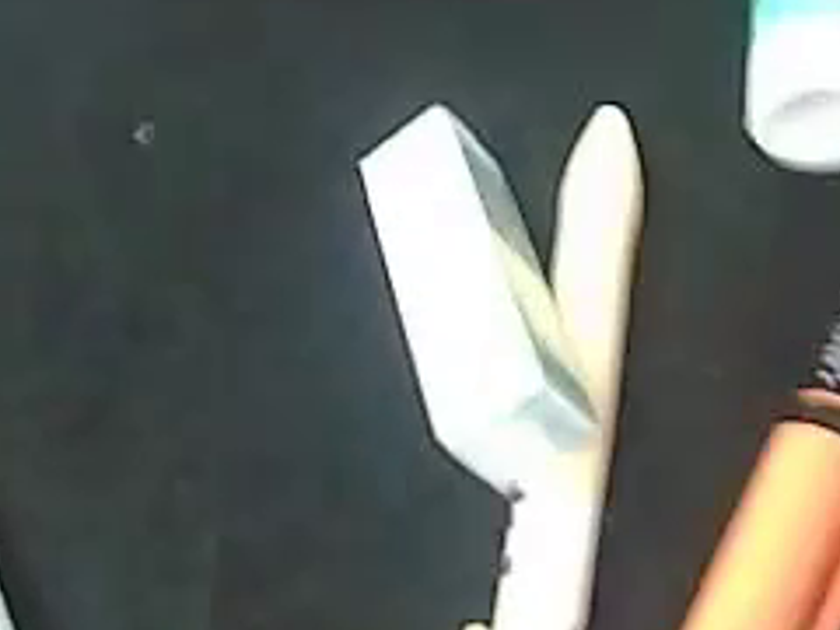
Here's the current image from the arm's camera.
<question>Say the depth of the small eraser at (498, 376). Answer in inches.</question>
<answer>about 8.4 in</answer>
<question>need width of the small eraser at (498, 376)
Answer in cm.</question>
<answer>about 2.2 cm</answer>
